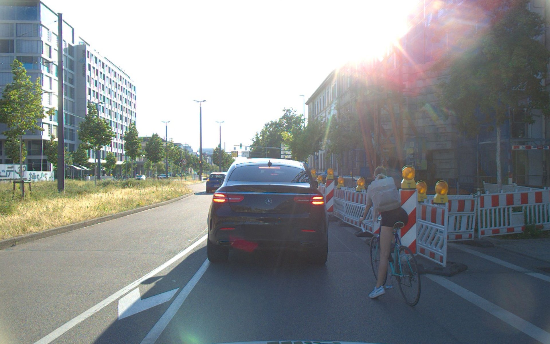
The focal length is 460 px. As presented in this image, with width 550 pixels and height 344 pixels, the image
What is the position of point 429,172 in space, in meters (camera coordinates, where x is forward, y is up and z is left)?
(16.28, -0.10, -5.29)

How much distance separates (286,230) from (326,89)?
175ft

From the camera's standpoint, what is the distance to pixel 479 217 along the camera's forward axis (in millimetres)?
11554

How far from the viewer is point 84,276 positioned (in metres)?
6.68

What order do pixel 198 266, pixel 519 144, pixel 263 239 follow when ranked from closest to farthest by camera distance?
pixel 263 239 → pixel 198 266 → pixel 519 144

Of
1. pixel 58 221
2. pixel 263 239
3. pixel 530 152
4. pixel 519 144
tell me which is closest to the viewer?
pixel 263 239

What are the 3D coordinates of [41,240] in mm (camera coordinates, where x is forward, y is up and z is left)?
(9970, -1452, 5133)

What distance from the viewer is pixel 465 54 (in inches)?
464

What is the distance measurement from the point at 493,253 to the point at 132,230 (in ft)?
27.5

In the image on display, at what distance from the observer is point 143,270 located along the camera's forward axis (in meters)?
7.13

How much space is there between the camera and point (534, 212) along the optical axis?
37.1ft

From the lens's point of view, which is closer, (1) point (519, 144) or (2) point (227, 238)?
(2) point (227, 238)

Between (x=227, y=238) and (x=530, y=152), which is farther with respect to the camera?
(x=530, y=152)

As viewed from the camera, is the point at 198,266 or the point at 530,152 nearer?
the point at 198,266

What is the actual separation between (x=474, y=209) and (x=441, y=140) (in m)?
6.41

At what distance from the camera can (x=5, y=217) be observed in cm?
1186

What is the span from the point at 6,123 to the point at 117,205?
22.4ft

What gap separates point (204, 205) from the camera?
20872 mm

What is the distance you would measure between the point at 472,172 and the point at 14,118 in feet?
66.8

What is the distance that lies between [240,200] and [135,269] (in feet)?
6.40

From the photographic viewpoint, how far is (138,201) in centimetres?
1985

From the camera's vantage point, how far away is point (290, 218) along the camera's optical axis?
22.7 feet

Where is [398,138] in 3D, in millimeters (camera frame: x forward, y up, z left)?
(15008, 943, -3871)
